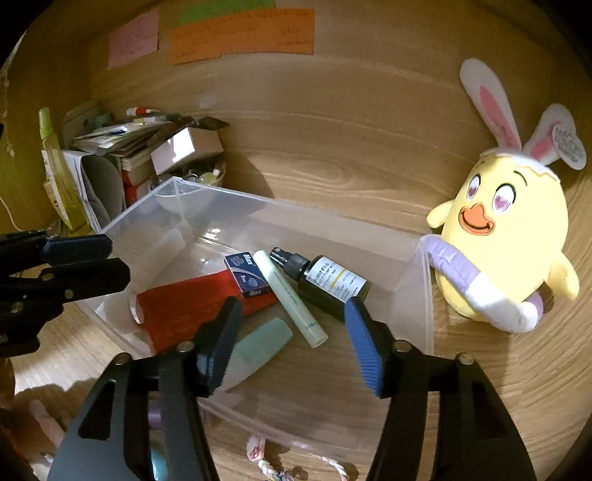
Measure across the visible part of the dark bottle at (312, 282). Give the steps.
Actual span ≈ 3.9 cm
Opposite edges: (304, 298), (327, 257)
Span in the image = sqrt((327 - 304)^2 + (298 - 257)^2) = 47 px
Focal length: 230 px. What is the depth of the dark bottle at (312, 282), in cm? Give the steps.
Distance from the camera = focal length * actual span / span in the image = 230 * 3.9 / 47 = 19.1 cm
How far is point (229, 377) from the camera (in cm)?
14.5
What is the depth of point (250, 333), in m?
0.165
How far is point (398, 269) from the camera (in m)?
0.193
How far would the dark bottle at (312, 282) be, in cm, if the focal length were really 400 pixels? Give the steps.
Distance from the camera = focal length * actual span / span in the image = 400 * 3.9 / 47 = 33.2 cm
